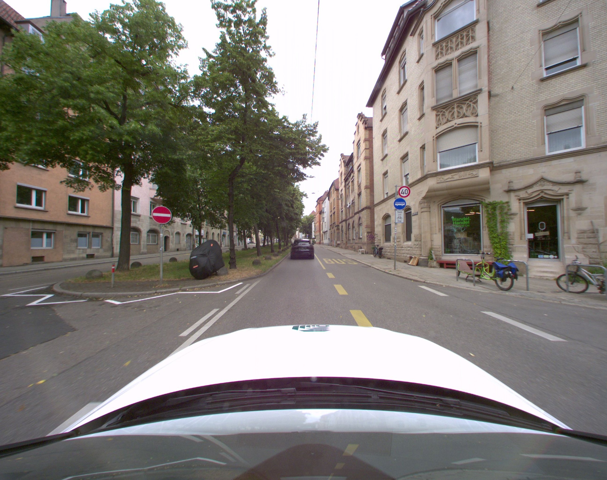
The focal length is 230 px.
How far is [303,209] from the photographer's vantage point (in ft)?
150

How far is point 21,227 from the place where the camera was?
48.6 feet

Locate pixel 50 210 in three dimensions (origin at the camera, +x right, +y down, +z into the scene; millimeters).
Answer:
(-18704, -2039, 16529)

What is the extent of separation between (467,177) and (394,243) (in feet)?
21.9

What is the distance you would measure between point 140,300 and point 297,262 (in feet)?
34.2

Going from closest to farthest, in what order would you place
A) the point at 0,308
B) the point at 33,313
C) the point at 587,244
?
the point at 33,313, the point at 0,308, the point at 587,244

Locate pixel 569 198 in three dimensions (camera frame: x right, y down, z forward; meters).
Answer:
(10.74, -1.63, 9.32)

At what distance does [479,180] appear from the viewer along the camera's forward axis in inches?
418

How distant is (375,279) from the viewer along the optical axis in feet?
29.2

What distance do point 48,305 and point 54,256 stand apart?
1637cm

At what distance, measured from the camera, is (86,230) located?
19.1 m

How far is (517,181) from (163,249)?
3466cm

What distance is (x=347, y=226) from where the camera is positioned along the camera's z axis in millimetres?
35338

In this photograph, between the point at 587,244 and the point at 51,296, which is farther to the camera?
the point at 587,244

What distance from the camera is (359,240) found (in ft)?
88.9

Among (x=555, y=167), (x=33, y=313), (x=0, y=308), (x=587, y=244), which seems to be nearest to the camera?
(x=33, y=313)

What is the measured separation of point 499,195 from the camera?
35.2 feet

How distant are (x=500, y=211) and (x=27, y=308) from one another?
1702 centimetres

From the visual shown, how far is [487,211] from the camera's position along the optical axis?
10975 millimetres

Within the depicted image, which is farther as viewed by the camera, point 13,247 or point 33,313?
point 13,247

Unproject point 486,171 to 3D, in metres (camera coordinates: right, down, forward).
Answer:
(8.16, -3.02, 10.39)

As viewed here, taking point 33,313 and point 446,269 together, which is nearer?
point 33,313

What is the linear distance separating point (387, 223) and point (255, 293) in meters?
14.6
